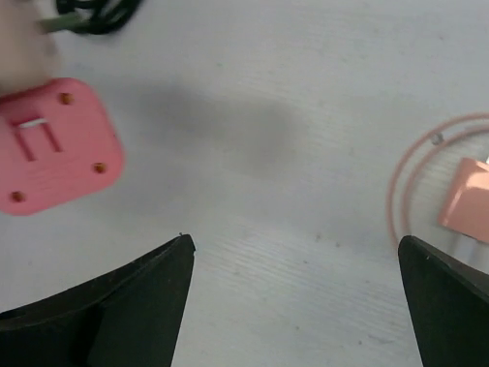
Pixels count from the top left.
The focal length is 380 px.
Input: What distance is the beige adapter plug seen at (18, 52) from the robot's fingertips? (in cm) Answer in JSON.
Output: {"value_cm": 14.6}
